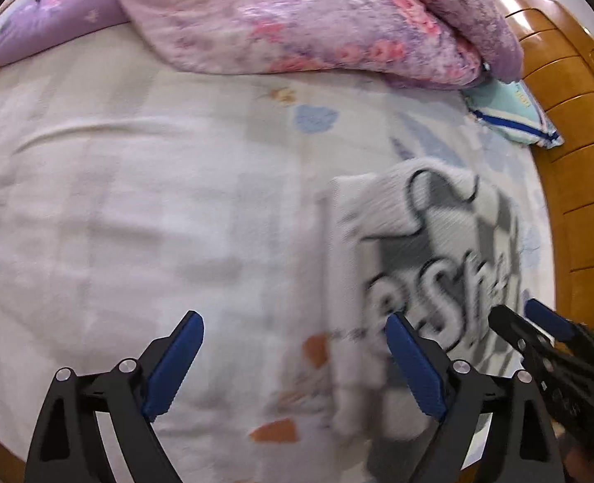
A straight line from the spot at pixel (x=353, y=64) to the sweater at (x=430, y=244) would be 32.1 cm long.
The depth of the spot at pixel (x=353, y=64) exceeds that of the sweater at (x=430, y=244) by 13.8 cm.
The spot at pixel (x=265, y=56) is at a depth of 29.8 cm.
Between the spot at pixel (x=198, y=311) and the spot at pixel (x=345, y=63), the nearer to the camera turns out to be the spot at pixel (x=198, y=311).
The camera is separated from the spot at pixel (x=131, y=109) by 27.0 cm.
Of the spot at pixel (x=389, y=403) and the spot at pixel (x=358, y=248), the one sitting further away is the spot at pixel (x=358, y=248).
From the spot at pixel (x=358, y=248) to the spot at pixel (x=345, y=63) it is 30.4 cm.
